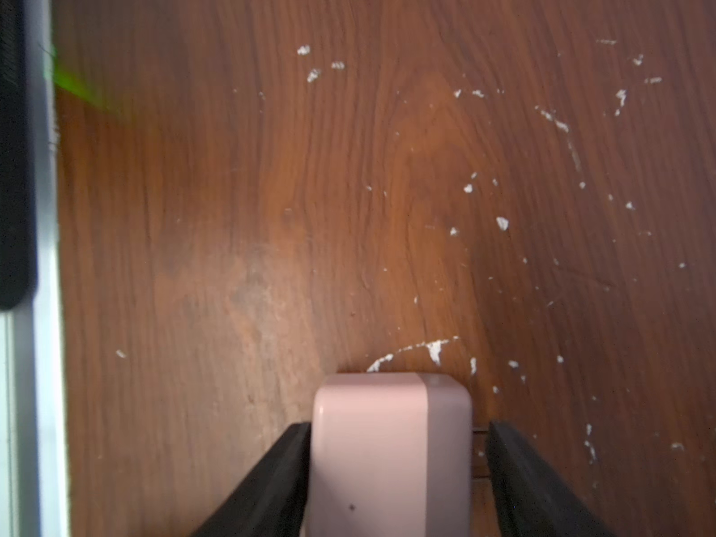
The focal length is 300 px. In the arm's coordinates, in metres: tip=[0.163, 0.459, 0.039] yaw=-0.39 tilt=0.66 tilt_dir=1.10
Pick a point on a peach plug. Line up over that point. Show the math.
Peach plug: pixel (389, 445)
Spot straight below the gripper: (398, 444)
Gap right in the picture ~ -0.005 m
Gap up in the picture ~ 0.006 m
Picture right, in the arm's axes = (cos(yaw), sin(yaw)) = (cos(-0.39), sin(-0.39)) = (0.925, -0.380)
Picture up, in the arm's axes = (-sin(yaw), cos(yaw)) = (0.380, 0.925)
Move = gap right * picture right + gap up * picture up = -0.005 * (0.925, -0.380) + 0.006 * (0.380, 0.925) = (-0.002, 0.007) m
New position = tip + move = (0.163, 0.459) + (-0.002, 0.007) = (0.161, 0.466) m
Length of the move = sqrt((-0.002)**2 + 0.007**2) = 0.007 m
Already lined up (within 0.02 m)? 0.007 < 0.02, so yes
